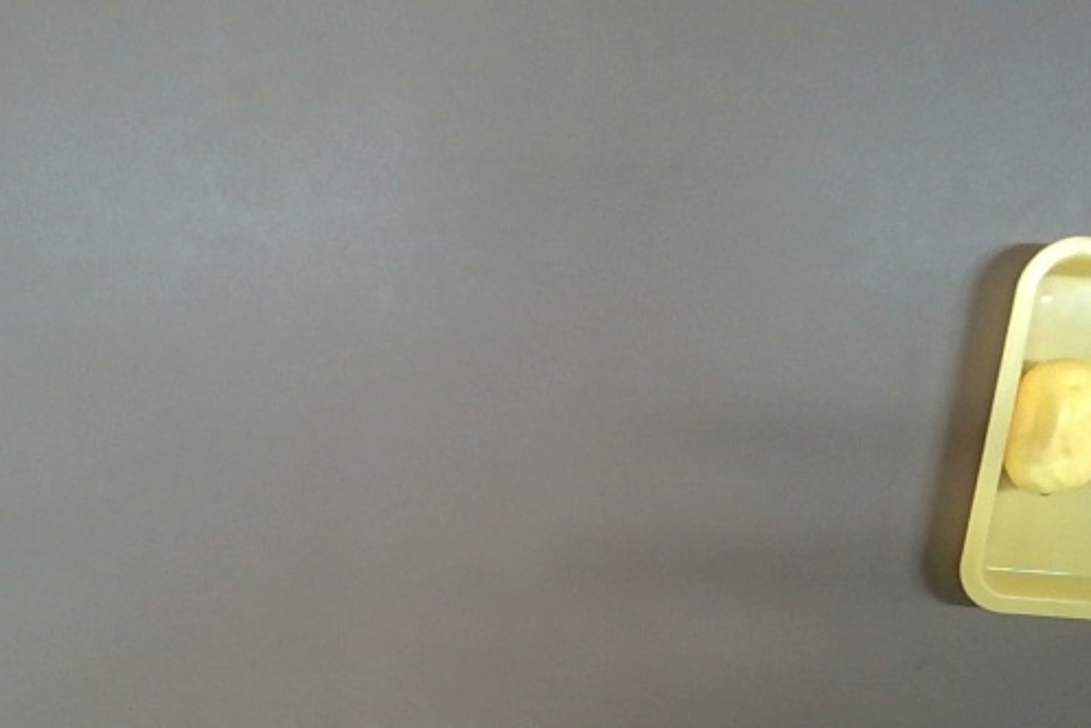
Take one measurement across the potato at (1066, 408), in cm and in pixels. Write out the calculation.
Physical size: about 8.9 cm
Opposite edges: (1049, 491), (1077, 360)
Size in the image = sqrt((1077 - 1049)^2 + (491 - 360)^2) = 134 px
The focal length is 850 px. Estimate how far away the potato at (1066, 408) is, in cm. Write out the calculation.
Distance = focal length * physical size / size in the image = 850 * 8.9 / 134 = 56.5 cm
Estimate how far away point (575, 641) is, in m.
0.646
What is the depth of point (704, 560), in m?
0.627
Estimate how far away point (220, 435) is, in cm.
63.0
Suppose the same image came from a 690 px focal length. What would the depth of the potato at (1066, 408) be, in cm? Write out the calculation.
Distance = focal length * physical size / size in the image = 690 * 8.9 / 134 = 45.8 cm
